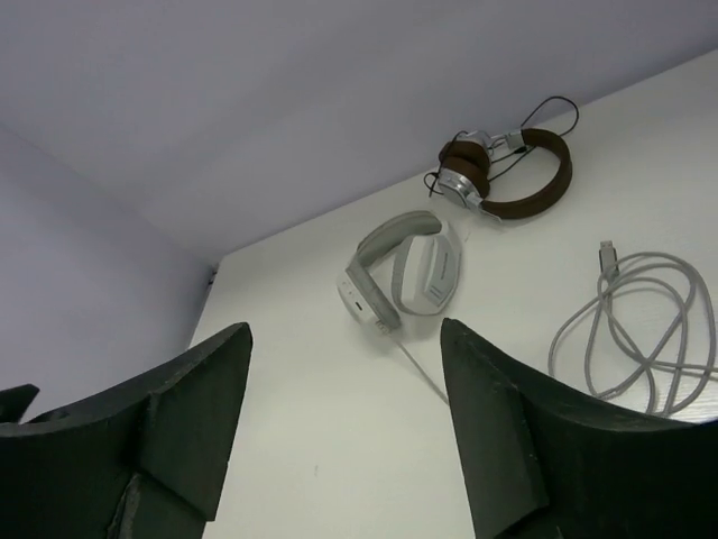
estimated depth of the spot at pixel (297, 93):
28.3 inches
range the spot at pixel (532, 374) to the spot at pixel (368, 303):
19.1 inches
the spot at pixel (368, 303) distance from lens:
22.8 inches
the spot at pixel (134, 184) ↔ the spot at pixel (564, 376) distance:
35.5 inches
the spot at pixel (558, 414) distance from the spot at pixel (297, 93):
28.9 inches
